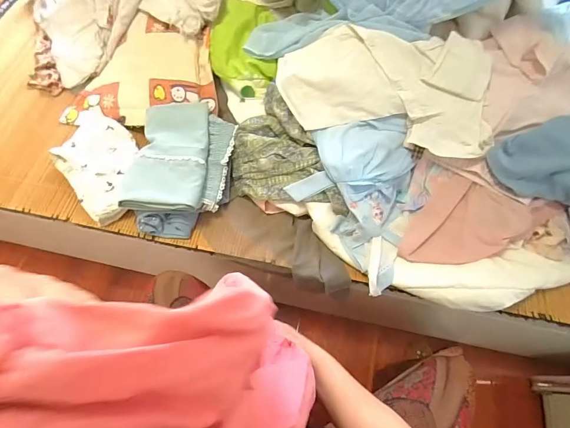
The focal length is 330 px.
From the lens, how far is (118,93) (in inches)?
31.84

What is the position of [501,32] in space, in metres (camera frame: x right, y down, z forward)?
(0.452, -0.378, 0.694)

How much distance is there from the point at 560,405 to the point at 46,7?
1.76 meters

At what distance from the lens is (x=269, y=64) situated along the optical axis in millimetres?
706

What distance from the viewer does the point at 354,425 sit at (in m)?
0.39

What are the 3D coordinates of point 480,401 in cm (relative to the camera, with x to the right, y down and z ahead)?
(59.9, 57.4, 102.3)

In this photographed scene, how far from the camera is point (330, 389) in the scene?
0.43 meters

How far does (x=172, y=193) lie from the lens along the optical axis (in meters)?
0.66

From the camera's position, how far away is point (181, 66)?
75.4 centimetres

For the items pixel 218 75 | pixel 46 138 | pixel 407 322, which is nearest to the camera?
pixel 218 75

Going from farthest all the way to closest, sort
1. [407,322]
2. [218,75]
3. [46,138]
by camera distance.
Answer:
[407,322] → [46,138] → [218,75]

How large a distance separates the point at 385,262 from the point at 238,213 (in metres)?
0.33

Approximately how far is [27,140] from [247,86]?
57.2cm

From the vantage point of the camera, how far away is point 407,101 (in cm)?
65.9

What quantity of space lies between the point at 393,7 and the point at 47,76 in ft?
2.85

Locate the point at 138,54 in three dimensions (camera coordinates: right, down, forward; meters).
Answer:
(-0.343, -0.372, 0.778)

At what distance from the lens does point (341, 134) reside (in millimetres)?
669

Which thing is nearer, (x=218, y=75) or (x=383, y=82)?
(x=383, y=82)

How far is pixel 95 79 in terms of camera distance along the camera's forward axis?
2.875ft

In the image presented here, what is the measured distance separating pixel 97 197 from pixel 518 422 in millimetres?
1238

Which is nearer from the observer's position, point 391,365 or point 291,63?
point 291,63

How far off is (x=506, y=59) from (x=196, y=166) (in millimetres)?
659

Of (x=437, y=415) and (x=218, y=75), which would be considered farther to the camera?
(x=218, y=75)
